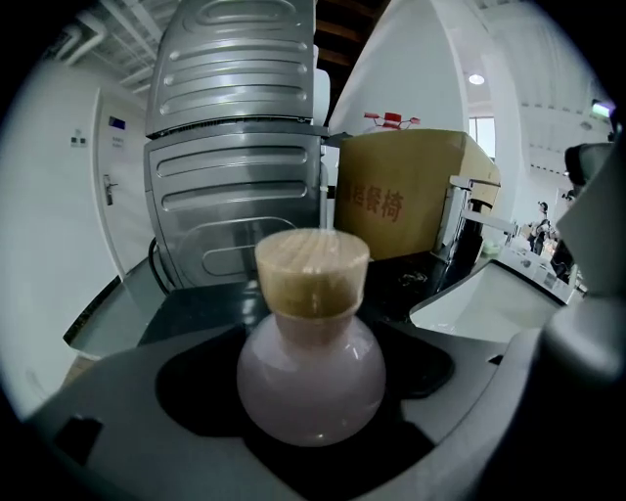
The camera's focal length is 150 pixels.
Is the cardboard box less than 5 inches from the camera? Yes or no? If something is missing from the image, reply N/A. no
